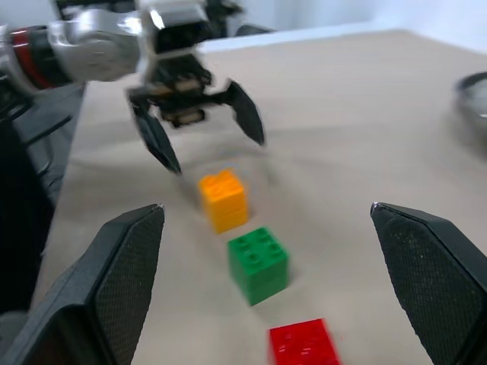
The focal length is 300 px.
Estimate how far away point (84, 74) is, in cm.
30.6
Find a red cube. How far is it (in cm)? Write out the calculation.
Pixel: (303, 344)
Edge pixels: (269, 341), (332, 341)
Apparent size = 332 − 269 = 63 px
True size ≈ 3.1 cm
Depth = focal length × true size / apparent size = 300 × 3.1 / 63 = 14.8 cm
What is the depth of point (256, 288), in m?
0.197
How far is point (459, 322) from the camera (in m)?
0.062
